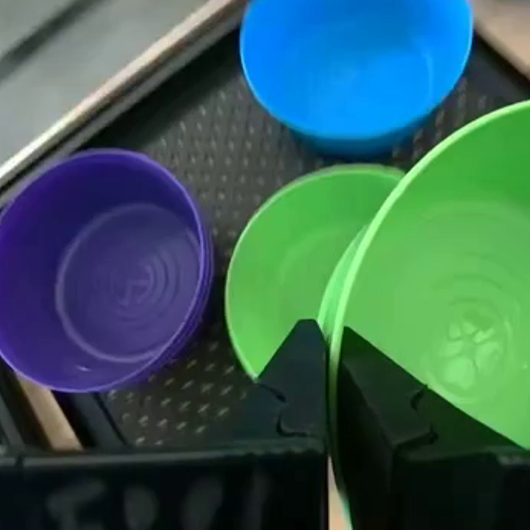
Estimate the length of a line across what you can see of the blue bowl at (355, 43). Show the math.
Physical span ≈ 11.2 cm
Edges: (245, 68), (462, 68)
Span in pixels = 462 − 245 = 217 px
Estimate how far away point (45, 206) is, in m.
0.265
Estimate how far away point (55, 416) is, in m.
0.284
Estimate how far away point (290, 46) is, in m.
0.293
